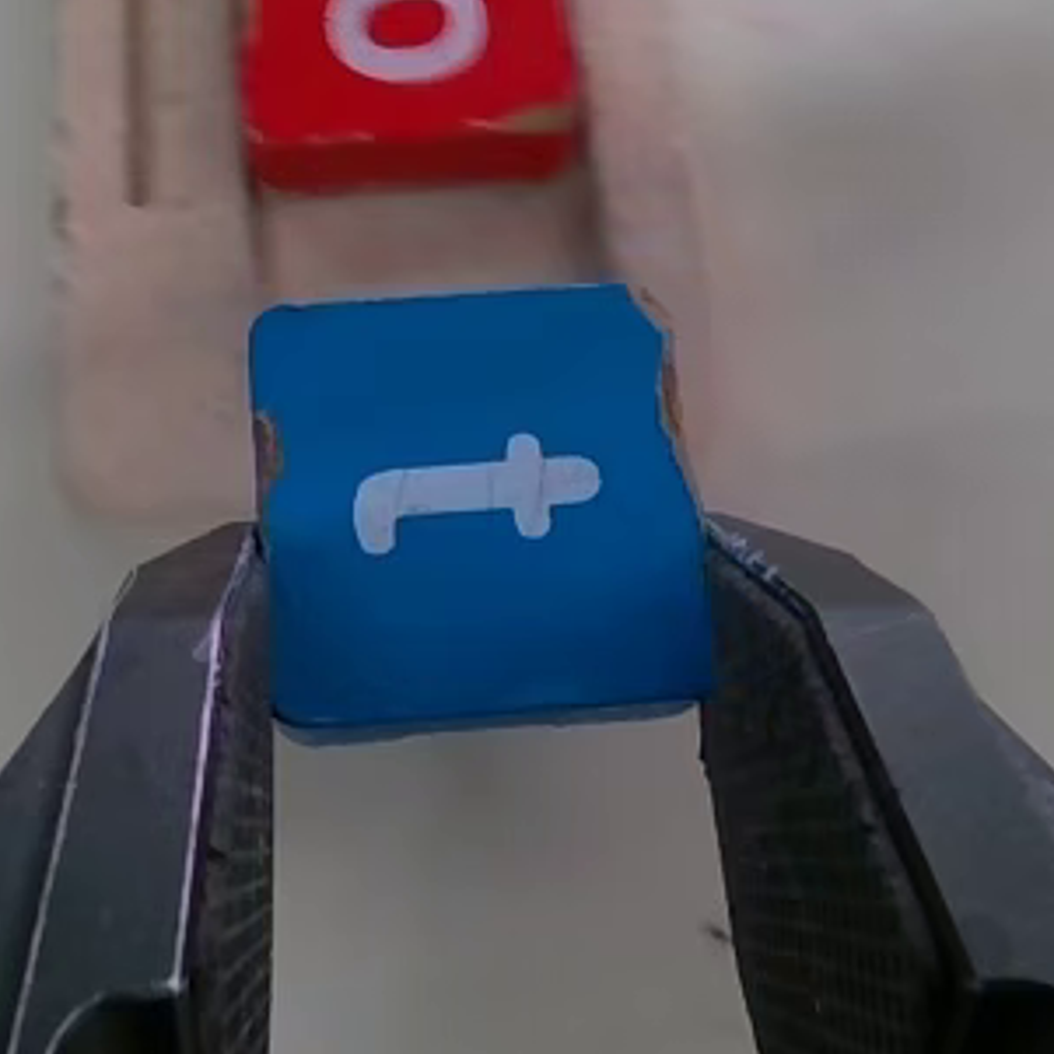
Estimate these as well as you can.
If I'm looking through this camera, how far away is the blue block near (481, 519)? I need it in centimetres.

9.6 centimetres

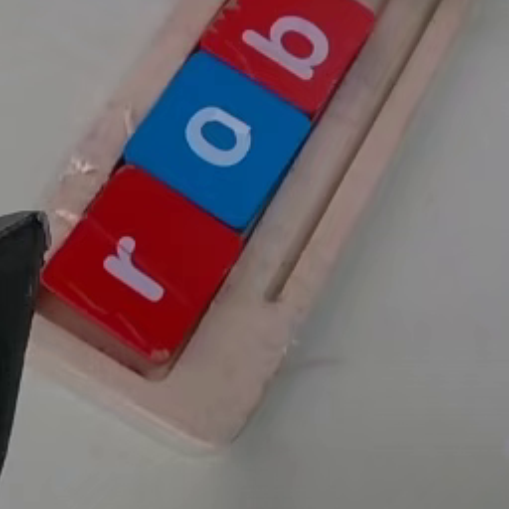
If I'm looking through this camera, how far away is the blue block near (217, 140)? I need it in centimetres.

16.9 centimetres

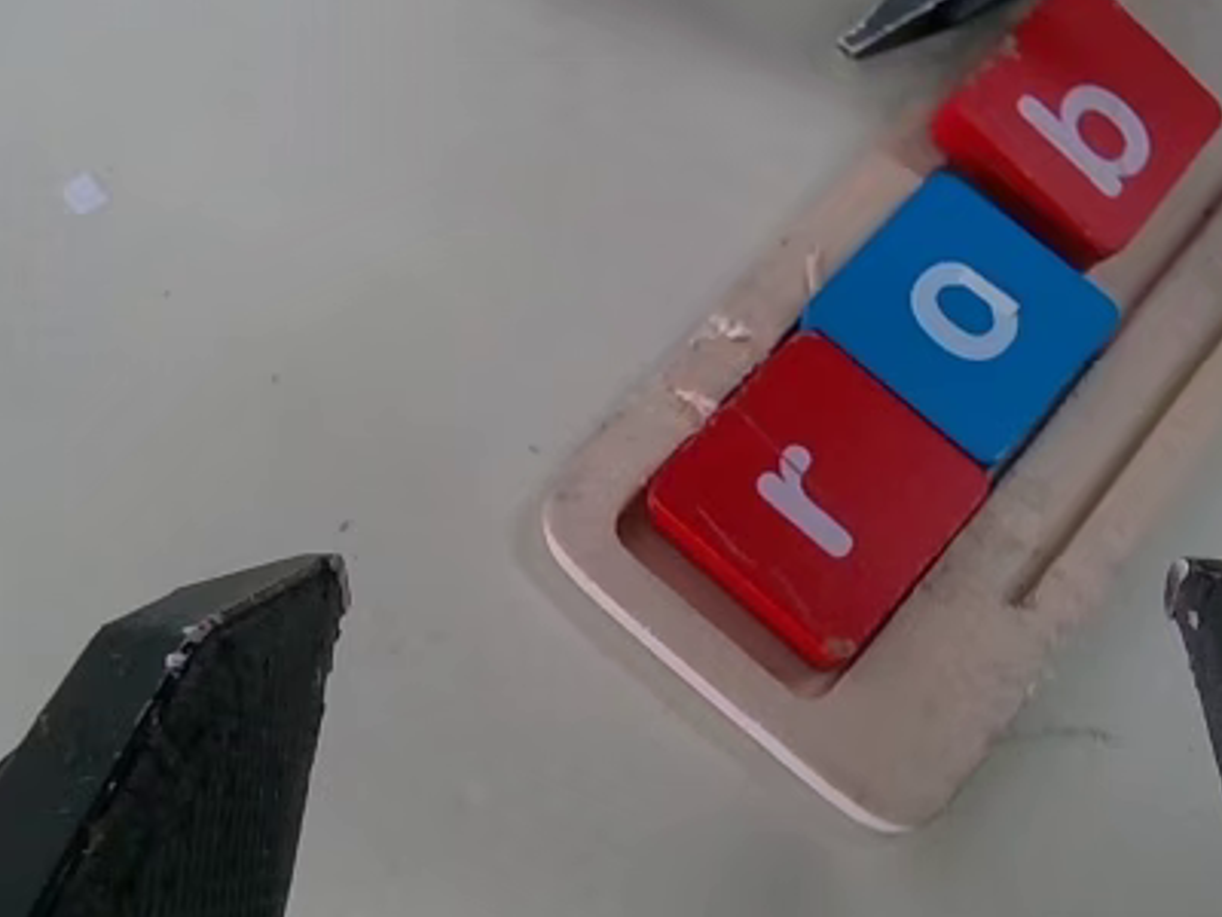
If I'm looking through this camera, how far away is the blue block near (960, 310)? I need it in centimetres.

15.4 centimetres

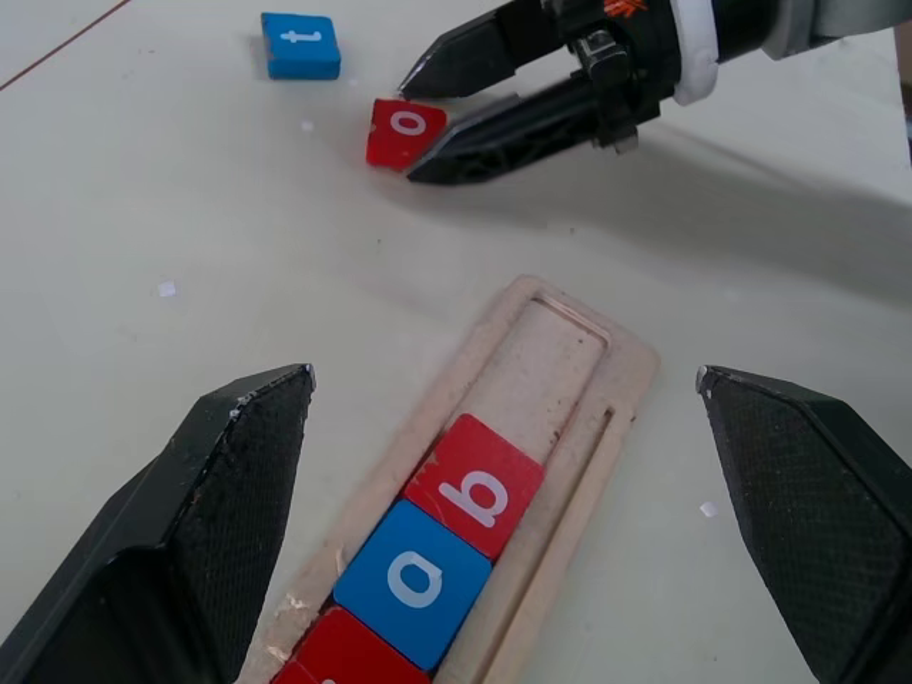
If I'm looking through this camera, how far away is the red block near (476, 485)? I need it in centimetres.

15.7 centimetres

